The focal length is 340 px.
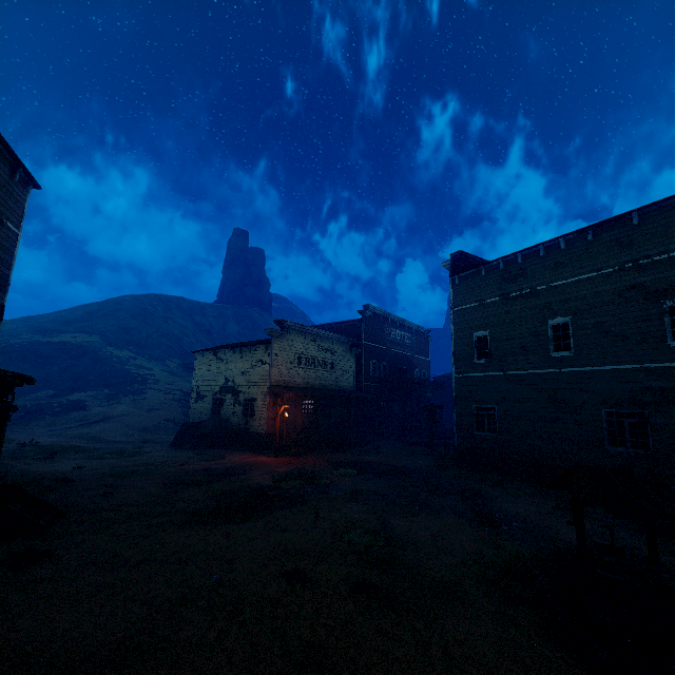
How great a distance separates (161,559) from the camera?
22.8ft

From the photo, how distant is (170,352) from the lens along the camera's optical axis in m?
58.5

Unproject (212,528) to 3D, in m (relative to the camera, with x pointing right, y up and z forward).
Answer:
(-3.21, -4.92, 8.68)

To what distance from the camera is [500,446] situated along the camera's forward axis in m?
17.0

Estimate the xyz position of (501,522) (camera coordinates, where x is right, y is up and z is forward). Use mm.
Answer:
(4856, -5480, 9992)

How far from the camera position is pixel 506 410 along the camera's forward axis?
55.6ft

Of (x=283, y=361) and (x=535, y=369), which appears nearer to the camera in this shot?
(x=535, y=369)

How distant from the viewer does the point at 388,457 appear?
20.9 metres

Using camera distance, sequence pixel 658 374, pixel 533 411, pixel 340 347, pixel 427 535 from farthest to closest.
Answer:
pixel 340 347, pixel 533 411, pixel 658 374, pixel 427 535

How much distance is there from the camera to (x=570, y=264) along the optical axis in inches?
601

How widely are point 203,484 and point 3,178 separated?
12.6 metres

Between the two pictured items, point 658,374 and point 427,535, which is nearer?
point 427,535

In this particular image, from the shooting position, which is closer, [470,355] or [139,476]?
[139,476]

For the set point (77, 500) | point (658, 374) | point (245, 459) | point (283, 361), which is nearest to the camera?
point (77, 500)

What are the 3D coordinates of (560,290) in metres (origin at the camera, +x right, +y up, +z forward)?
(10.22, 2.15, 15.47)

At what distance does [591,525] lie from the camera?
32.5ft

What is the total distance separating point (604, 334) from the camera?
45.3 ft

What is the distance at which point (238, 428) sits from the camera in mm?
24312

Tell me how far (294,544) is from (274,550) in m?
0.50

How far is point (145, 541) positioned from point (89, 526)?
78.8 inches

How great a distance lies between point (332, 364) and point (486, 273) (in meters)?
14.4

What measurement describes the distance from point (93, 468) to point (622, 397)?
73.8ft

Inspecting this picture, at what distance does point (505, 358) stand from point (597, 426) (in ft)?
15.9
